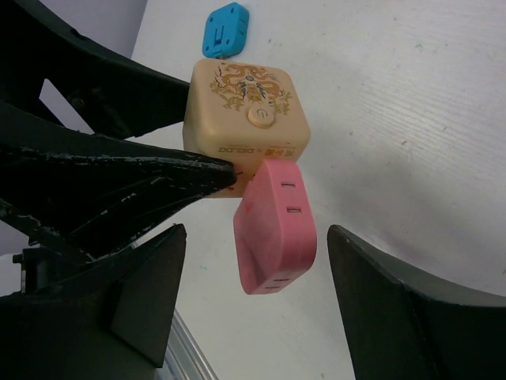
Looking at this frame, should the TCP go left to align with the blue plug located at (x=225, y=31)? Yep.
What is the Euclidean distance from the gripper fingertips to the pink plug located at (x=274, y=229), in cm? 1.8
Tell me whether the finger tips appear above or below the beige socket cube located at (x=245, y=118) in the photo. Below.
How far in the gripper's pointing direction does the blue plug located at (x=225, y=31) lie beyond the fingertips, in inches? 11.5
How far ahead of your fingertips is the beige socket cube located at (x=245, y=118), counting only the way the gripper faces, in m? 0.039
